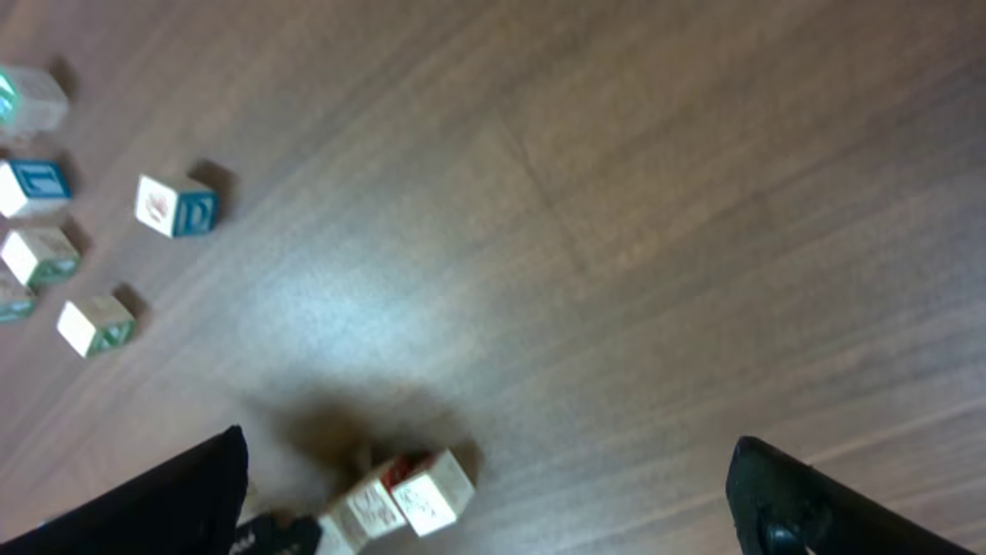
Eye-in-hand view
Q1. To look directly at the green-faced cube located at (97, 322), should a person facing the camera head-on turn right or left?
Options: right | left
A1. right

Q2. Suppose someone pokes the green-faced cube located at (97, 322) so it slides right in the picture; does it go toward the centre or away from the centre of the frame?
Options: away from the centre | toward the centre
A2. toward the centre

